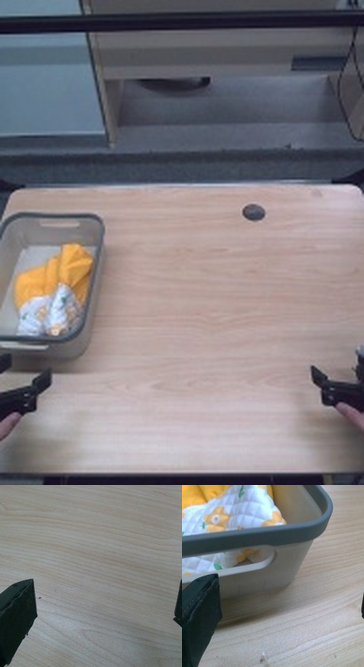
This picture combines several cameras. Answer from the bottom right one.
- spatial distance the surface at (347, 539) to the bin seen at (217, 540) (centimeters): 21.0
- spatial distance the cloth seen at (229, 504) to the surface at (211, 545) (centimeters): 8.6
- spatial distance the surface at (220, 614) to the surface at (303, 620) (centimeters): 10.8
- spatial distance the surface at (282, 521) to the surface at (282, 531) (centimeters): 3.4
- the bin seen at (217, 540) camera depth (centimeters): 11.3
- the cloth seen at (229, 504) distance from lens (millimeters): 184
